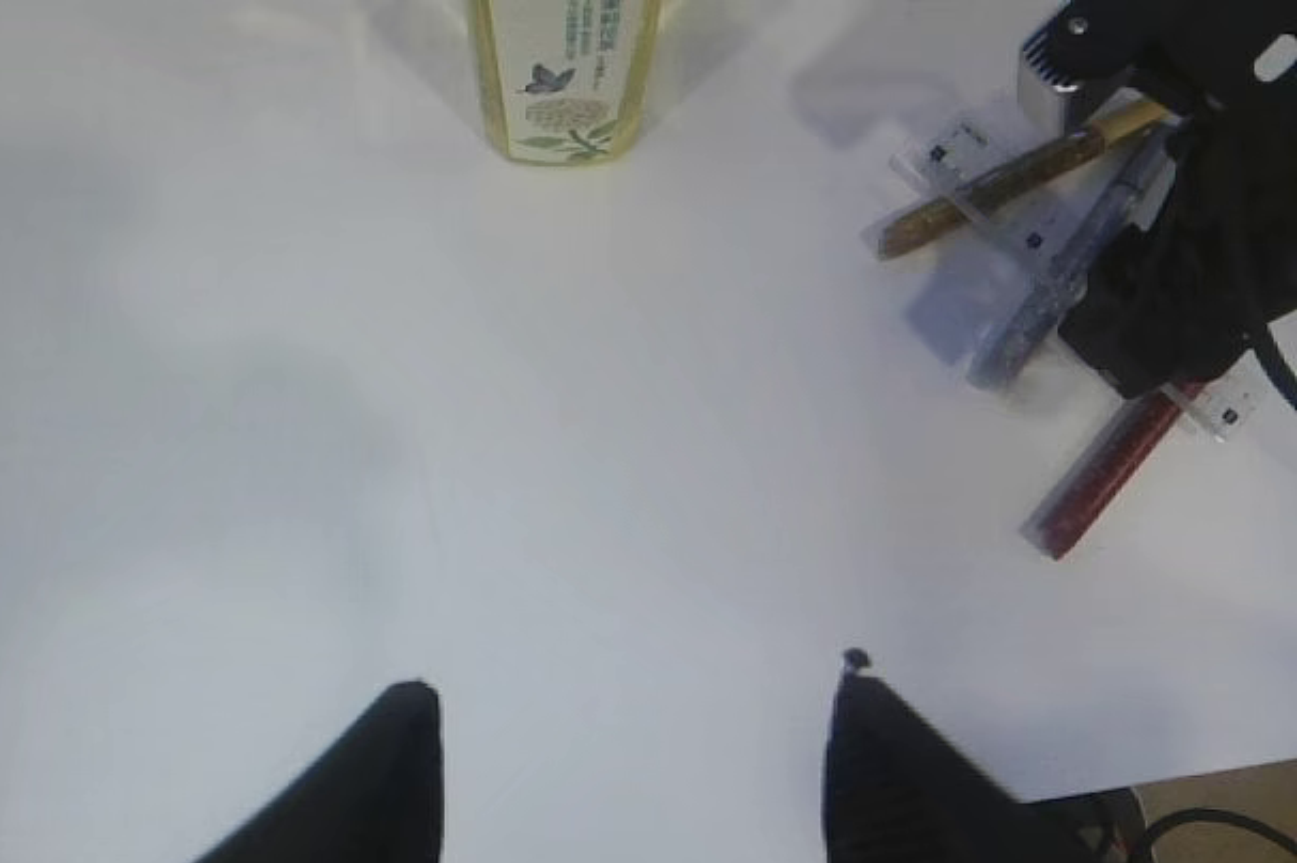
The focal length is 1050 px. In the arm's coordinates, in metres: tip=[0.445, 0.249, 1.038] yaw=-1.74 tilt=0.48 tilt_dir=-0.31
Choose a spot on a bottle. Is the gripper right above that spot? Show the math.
Bottle: pixel (563, 63)
Going straight down, the gripper lands at: (569, 639)
Error right in the image ≈ -0.006 m
Error up in the image ≈ 0.180 m
Image right, in the arm's axes = (cos(yaw), sin(yaw)) = (cos(-1.74), sin(-1.74)) = (-0.168, -0.986)
Image up, in the arm's axes = (-sin(yaw), cos(yaw)) = (0.986, -0.168)
Move = error right × image right + error up × image up = -0.006 × (-0.168, -0.986) + 0.180 × (0.986, -0.168) = (0.178, -0.024) m
Goal = tip + move = (0.445, 0.249) + (0.178, -0.024) = (0.623, 0.225) m
Length of the move = √(0.178² + (-0.024)²) = 0.180 m
Lined up (within 0.02 m)? 0.180 ≥ 0.02, so no
